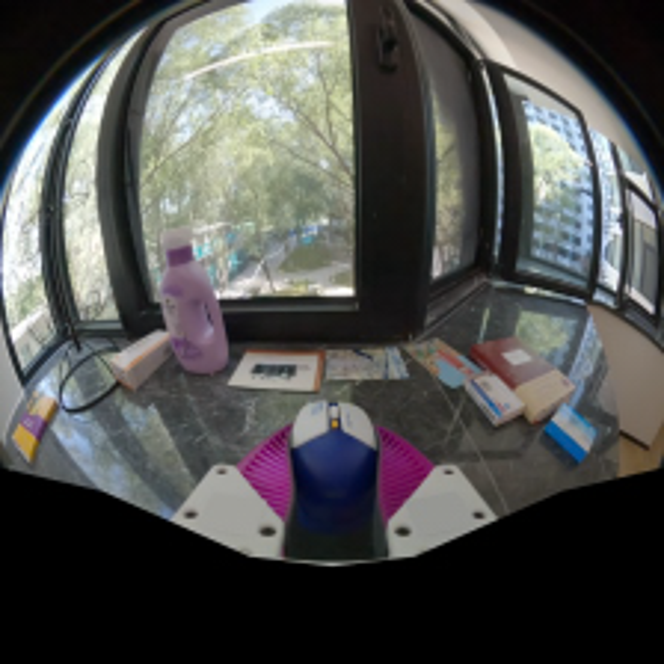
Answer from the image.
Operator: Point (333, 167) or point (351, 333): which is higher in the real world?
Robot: point (333, 167)
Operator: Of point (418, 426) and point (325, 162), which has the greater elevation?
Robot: point (325, 162)
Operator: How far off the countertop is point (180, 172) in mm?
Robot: 401 millimeters
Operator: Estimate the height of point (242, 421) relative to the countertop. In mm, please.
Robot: 0 millimeters
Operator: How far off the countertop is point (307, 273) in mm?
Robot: 139 millimeters
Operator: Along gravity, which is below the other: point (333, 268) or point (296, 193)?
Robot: point (333, 268)
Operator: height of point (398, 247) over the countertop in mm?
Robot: 205 millimeters
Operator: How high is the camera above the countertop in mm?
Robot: 284 millimeters
